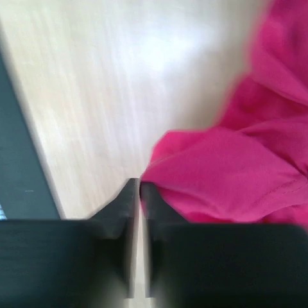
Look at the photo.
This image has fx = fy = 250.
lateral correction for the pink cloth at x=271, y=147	right
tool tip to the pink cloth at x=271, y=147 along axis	4.1 cm
